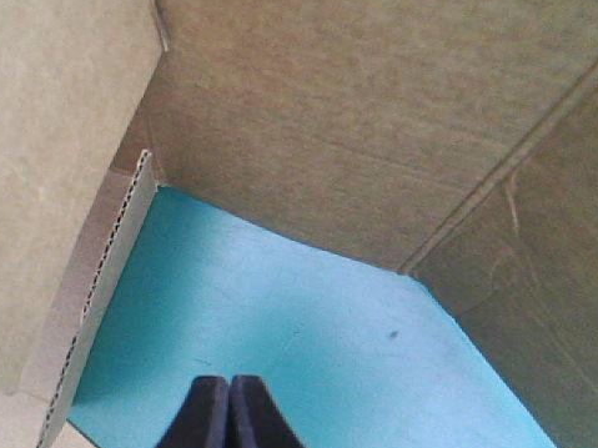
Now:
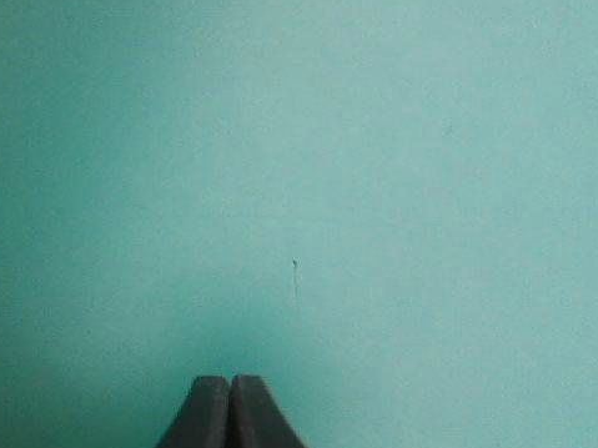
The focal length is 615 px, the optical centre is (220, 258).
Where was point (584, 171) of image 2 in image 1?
out of view
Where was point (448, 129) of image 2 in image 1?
out of view
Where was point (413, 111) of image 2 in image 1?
out of view
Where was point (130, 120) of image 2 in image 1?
out of view
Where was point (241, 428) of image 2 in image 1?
on the gripper
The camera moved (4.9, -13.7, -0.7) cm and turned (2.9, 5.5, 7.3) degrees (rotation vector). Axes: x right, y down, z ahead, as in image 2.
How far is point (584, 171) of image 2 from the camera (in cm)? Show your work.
In image 1: out of view, so can't triangulate
Depth ≈ 26.6 cm
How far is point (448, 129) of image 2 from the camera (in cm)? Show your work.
In image 1: out of view, so can't triangulate
Depth ≈ 26.9 cm
